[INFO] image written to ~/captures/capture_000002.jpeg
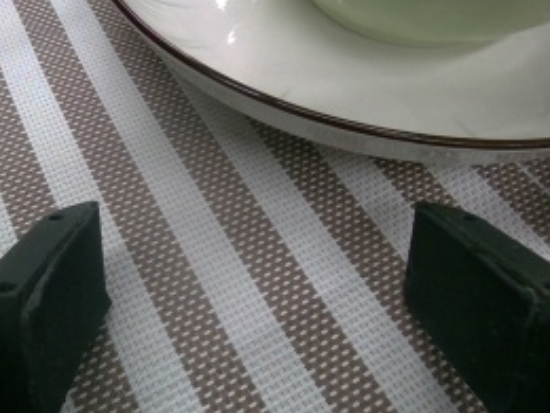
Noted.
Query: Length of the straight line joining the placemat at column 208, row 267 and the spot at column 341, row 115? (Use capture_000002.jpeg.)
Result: I'd say 6.0 centimetres.
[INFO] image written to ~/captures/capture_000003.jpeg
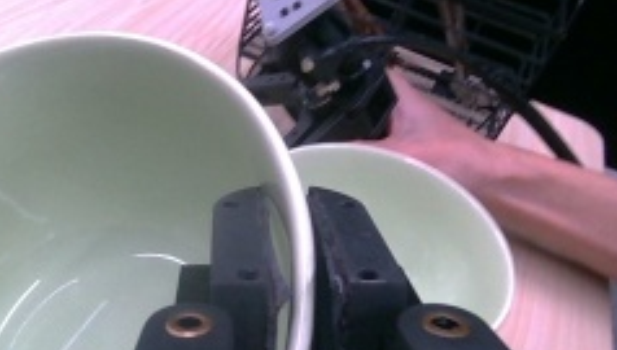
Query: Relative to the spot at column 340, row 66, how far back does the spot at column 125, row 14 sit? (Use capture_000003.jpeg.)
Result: The gap is 19.3 centimetres.
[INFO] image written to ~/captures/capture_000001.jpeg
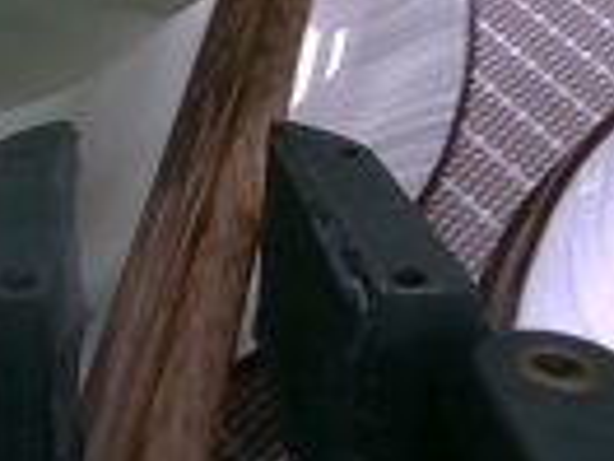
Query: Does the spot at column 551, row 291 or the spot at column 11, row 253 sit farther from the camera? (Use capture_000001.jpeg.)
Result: The spot at column 551, row 291.
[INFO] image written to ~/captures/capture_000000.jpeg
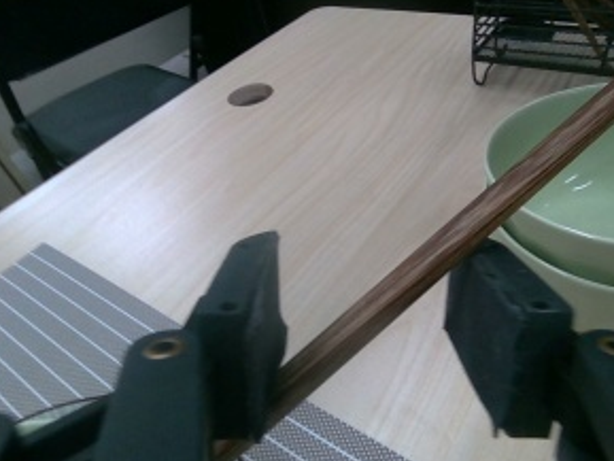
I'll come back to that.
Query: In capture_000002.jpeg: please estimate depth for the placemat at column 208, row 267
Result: The depth is 10.8 centimetres.
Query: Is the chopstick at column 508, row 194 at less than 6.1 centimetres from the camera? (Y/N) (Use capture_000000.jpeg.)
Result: N
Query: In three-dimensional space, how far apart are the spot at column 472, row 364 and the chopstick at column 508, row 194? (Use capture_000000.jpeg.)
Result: That's roughly 3.4 centimetres.
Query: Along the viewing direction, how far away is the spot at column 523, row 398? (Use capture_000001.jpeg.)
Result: 7.2 centimetres from the camera.
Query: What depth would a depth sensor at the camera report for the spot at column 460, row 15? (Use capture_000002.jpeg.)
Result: It's about 11.4 centimetres away.
